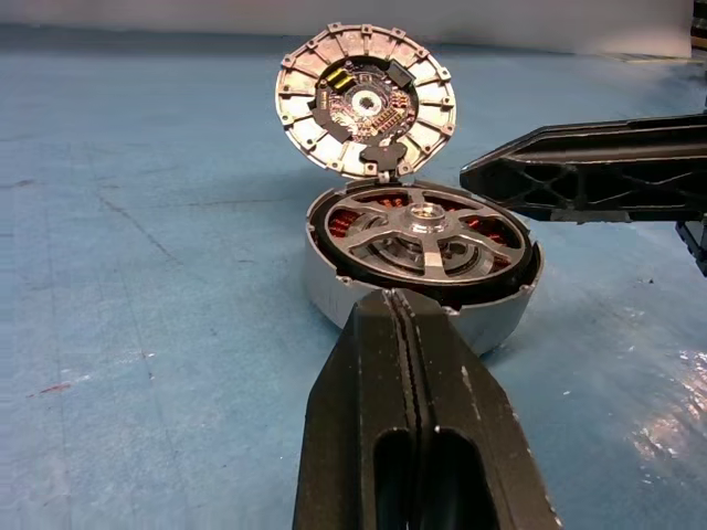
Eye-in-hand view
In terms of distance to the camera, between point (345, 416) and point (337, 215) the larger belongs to point (337, 215).
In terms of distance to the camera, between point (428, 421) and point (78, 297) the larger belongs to point (78, 297).
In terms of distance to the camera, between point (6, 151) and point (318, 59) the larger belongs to point (6, 151).
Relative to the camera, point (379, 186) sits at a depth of 20.6 cm.
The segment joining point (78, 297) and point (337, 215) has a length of 10.8 cm.
